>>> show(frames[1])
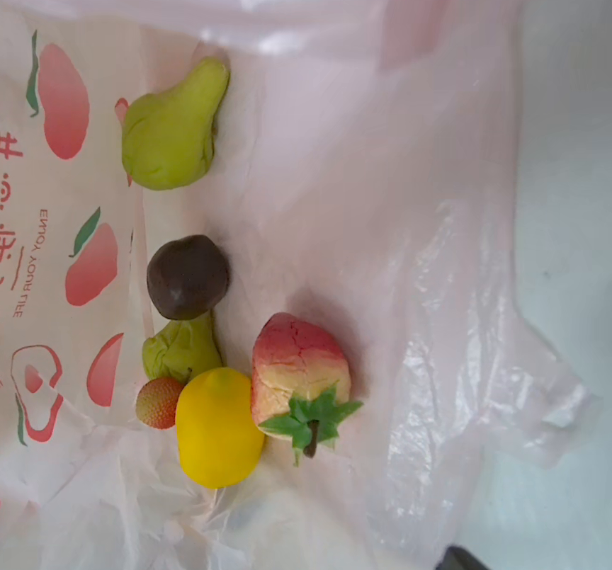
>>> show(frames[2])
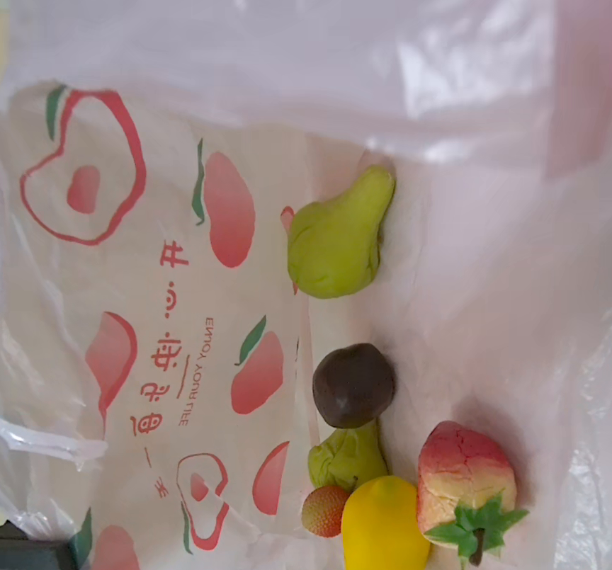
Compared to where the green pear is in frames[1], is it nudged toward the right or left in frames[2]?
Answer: Right
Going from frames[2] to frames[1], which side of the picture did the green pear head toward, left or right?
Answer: Left
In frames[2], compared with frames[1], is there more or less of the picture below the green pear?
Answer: Less
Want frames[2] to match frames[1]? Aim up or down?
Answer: Down
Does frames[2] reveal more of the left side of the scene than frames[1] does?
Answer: Yes
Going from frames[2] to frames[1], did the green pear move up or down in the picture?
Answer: Up
